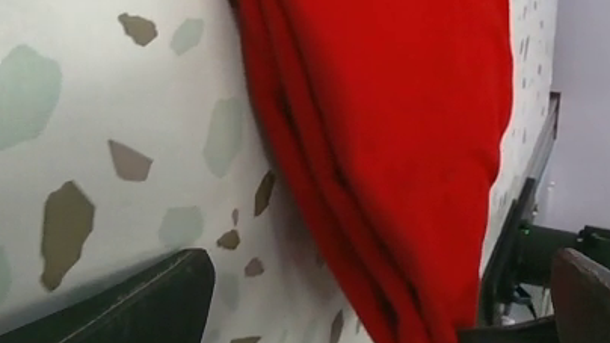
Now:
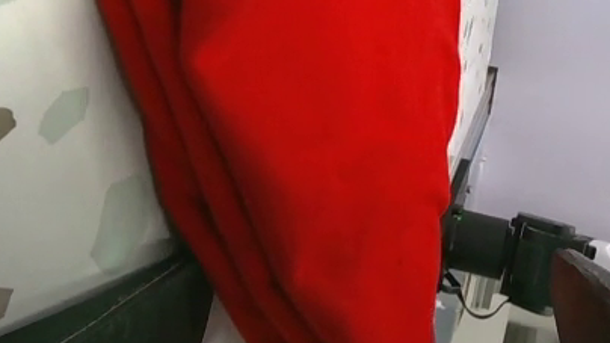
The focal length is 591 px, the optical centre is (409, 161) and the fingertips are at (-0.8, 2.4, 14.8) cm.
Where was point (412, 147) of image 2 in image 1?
[461, 109]
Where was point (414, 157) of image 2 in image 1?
[462, 118]
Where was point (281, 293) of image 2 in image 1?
[345, 186]
